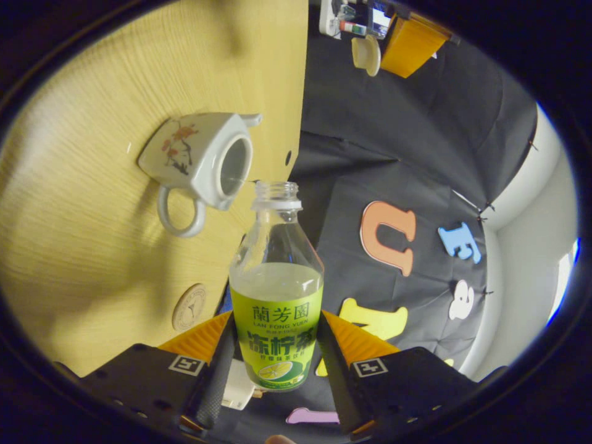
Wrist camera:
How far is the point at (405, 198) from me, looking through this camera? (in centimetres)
86.3 cm
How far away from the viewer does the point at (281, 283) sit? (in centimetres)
10.0 cm
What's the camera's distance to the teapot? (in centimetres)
8.6 cm
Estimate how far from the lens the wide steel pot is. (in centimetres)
The camera can't see the wide steel pot from here.
